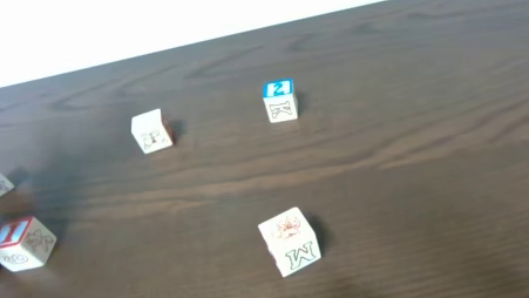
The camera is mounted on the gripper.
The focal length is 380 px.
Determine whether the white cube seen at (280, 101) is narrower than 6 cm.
Yes
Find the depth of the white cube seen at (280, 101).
0.37 m or so.
